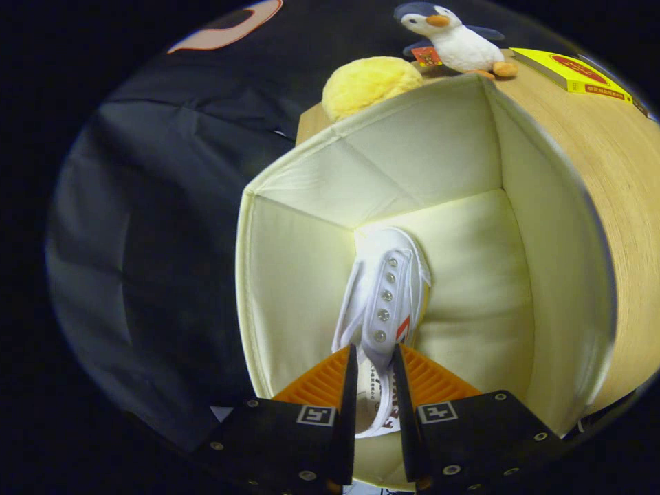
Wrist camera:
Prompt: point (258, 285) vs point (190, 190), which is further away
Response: point (190, 190)

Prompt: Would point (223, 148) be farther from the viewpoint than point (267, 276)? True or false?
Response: True

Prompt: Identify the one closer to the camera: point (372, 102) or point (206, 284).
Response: point (372, 102)

